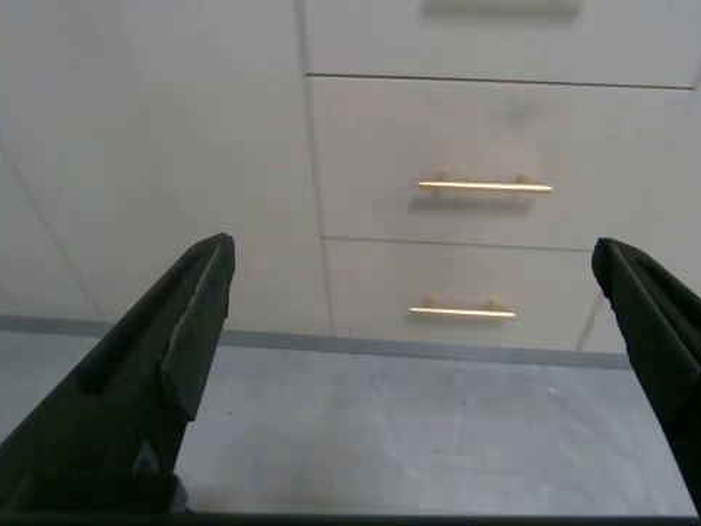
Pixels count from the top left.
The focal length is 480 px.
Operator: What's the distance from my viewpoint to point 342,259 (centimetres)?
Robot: 72.2 centimetres
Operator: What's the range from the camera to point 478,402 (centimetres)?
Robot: 77.3 centimetres
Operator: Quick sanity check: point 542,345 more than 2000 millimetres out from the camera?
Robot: no
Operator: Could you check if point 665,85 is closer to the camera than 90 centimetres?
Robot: yes
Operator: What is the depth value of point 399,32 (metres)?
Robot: 0.484 metres
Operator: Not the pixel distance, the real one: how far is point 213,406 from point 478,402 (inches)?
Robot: 17.0 inches
